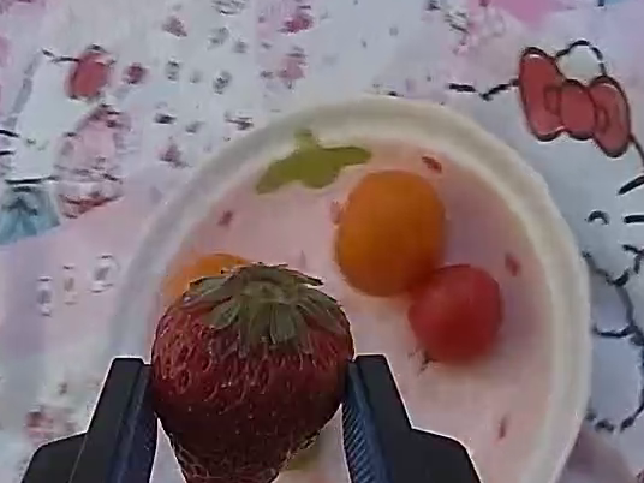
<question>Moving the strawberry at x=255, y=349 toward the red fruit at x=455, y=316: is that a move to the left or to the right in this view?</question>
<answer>right</answer>
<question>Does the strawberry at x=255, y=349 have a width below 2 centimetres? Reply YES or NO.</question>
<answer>NO</answer>
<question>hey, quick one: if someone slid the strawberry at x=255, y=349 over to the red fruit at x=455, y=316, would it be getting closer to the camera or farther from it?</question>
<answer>farther</answer>
